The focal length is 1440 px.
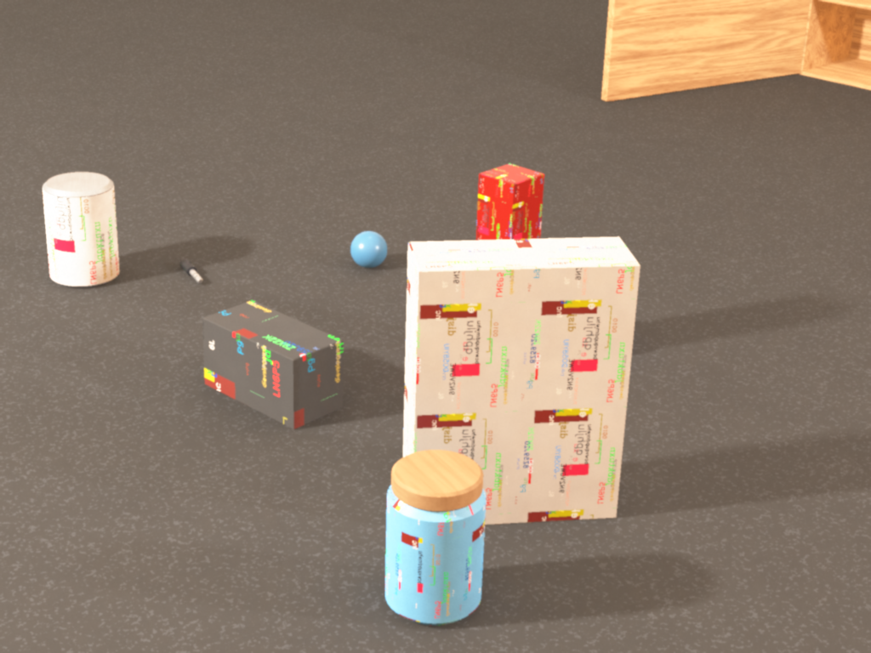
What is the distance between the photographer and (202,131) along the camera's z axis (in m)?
2.10

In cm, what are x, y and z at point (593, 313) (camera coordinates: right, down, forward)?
(11.9, -1.0, 108.4)

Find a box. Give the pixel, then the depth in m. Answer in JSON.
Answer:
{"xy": [273, 363], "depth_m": 1.274}

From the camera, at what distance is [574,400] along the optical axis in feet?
3.65

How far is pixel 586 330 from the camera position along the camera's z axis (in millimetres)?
1089

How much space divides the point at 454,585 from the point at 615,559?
161 millimetres

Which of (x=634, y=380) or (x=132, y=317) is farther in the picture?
(x=132, y=317)

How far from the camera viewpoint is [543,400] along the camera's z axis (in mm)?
1109

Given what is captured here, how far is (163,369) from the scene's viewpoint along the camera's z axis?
1.39m

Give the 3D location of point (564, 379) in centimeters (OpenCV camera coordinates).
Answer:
(9.9, 4.1, 110.4)

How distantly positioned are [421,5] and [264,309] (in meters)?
1.72

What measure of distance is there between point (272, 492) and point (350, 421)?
0.458ft

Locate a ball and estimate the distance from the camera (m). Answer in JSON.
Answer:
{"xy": [368, 249], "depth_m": 1.611}

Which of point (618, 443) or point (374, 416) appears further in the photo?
point (374, 416)

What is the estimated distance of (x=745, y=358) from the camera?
1447 millimetres

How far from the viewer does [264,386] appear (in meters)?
1.29

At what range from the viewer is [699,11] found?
2.34 metres

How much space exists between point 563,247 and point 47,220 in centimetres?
67.5
